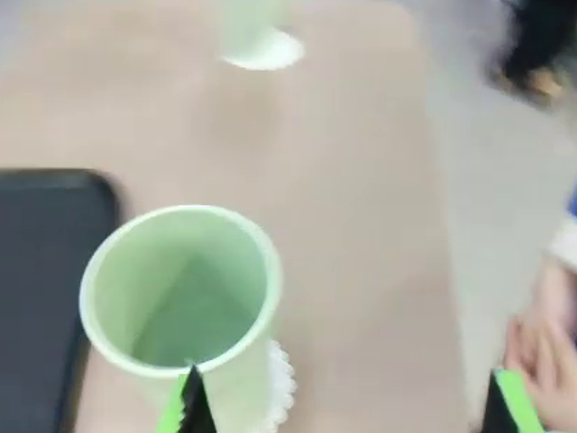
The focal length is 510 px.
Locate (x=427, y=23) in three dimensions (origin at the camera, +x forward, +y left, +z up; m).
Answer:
(2.446, -0.698, 1.009)

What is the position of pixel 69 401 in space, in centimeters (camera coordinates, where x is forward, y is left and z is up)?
(32.6, 16.0, -12.9)

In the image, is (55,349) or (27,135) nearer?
(55,349)

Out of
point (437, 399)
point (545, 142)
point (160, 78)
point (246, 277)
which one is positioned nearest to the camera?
point (246, 277)

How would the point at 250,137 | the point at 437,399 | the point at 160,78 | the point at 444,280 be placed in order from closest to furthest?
the point at 437,399
the point at 444,280
the point at 250,137
the point at 160,78

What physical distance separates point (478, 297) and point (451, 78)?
1.13 metres

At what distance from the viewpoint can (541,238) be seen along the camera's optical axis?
1.53 meters

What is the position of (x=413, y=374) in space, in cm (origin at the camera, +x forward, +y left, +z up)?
(34.8, -8.9, -11.4)

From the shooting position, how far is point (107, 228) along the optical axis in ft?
1.41

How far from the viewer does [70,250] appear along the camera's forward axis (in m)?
0.42

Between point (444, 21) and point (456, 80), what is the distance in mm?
566

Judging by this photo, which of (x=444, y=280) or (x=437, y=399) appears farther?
(x=444, y=280)

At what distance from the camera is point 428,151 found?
0.50 metres

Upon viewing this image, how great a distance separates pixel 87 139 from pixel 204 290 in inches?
12.23

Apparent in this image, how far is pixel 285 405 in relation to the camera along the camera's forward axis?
335 millimetres

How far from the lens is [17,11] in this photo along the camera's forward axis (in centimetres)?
264.6

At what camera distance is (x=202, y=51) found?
2.045 feet

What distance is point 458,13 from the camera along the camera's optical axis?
8.302 ft

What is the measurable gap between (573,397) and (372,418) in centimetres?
16.9

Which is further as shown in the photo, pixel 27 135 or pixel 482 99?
pixel 482 99

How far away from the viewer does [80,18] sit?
0.70 meters

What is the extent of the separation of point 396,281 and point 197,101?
0.30m

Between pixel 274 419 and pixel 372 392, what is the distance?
0.07 meters
